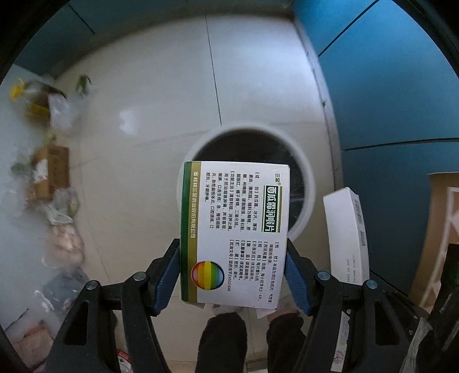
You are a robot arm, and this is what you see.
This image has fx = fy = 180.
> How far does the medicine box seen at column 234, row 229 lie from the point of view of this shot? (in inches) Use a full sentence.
In this image, the depth of the medicine box seen at column 234, row 229 is roughly 3.6 in.
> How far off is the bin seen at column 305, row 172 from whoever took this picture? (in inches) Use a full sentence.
The camera is separated from the bin seen at column 305, row 172 by 11.9 in.
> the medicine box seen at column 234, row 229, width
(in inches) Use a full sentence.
The estimated width of the medicine box seen at column 234, row 229 is 2.4 in.
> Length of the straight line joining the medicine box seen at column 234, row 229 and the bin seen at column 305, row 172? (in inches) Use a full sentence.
The distance separating the medicine box seen at column 234, row 229 and the bin seen at column 305, row 172 is roughly 10.1 in.
